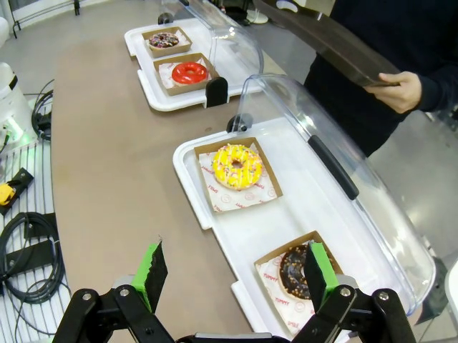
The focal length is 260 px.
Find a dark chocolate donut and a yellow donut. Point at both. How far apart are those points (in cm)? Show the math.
Dark chocolate donut: at (293, 261), depth ≈ 38.3 cm
Yellow donut: at (237, 166), depth ≈ 48.0 cm
Gap across the image ≈ 17.5 cm
Depth gap = 48.0 − 38.3 = 9.7 cm
Distance = √(gap across the image² + depth gap²) = √(17.5² + 9.7²) = 20.0 cm
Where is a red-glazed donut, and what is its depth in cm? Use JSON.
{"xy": [188, 73], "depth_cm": 61.1}
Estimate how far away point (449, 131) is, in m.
2.346
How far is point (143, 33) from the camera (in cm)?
72.4
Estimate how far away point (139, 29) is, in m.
0.752
